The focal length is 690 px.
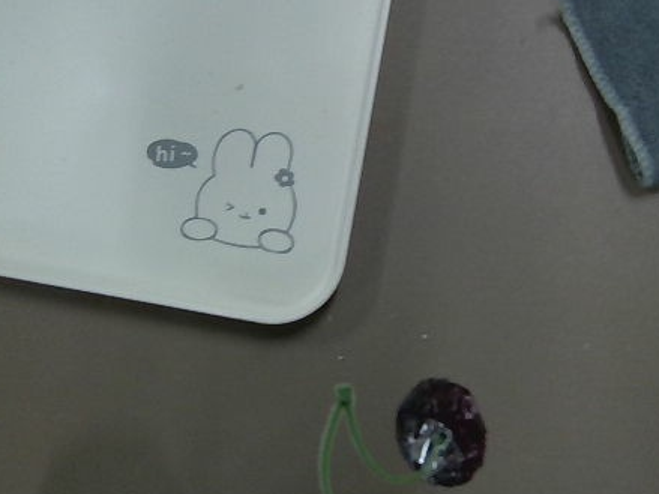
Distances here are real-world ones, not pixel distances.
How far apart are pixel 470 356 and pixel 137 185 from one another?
19.3 centimetres

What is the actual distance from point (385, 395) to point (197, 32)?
0.721ft

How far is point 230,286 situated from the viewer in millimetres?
351

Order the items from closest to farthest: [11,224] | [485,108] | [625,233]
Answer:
[625,233], [485,108], [11,224]

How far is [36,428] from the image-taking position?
1.163 feet

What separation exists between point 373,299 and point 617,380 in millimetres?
118

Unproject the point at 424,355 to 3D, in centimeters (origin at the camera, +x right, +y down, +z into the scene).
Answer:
(4.5, 5.1, 33.3)

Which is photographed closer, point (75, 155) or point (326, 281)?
point (326, 281)

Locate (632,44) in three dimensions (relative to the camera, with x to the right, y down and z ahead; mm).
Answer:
(150, -100, 335)

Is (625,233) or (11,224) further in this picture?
(11,224)

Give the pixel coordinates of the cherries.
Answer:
(440, 431)

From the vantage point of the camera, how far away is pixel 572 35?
1.135 feet

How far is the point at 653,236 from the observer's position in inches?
12.85

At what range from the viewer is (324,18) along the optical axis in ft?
1.220

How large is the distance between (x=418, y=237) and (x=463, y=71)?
0.091m

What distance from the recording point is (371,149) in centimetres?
35.5

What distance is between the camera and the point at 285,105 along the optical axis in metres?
0.365

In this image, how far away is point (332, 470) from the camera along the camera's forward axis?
32.9 centimetres
